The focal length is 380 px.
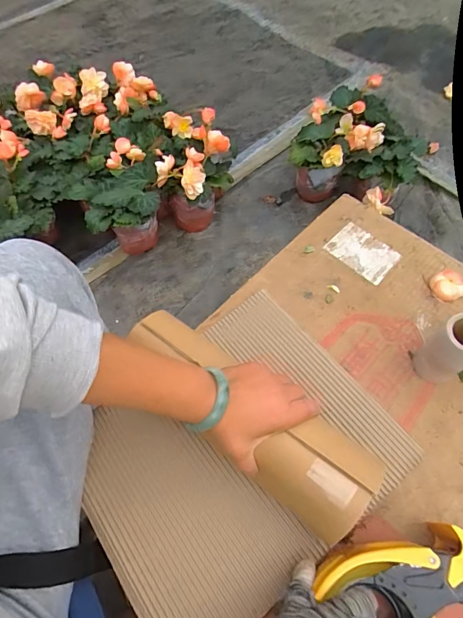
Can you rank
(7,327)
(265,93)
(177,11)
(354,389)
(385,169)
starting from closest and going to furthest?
(7,327), (354,389), (385,169), (265,93), (177,11)

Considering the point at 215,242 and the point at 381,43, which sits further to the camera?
the point at 381,43

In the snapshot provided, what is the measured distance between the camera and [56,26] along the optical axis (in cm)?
150.9

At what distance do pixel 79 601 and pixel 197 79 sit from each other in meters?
1.38

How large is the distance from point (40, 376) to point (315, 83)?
48.21 inches

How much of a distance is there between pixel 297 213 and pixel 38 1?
5.338 ft

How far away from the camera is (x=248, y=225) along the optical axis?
3.061ft

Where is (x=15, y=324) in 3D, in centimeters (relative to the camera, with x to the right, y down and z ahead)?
(-12.3, 0.9, 21.8)

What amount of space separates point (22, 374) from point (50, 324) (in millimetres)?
36

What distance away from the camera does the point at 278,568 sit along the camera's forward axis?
39.6cm

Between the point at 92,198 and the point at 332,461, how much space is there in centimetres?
66.7

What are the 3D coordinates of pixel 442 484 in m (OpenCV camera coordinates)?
(0.237, 0.197, 0.431)

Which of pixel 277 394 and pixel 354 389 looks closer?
pixel 277 394

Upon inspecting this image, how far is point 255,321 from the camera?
53.6 cm

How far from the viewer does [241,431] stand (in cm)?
34.9

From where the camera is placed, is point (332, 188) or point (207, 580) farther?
point (332, 188)

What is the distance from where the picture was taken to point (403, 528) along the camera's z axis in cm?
41.5

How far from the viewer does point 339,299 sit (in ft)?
1.81

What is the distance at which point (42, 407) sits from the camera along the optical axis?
0.844 ft

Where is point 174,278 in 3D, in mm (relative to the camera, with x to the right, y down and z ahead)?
(-130, -70, 871)

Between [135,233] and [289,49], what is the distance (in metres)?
0.94

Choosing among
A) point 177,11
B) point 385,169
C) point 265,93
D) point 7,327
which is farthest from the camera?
point 177,11

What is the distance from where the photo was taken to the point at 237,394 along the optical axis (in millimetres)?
352
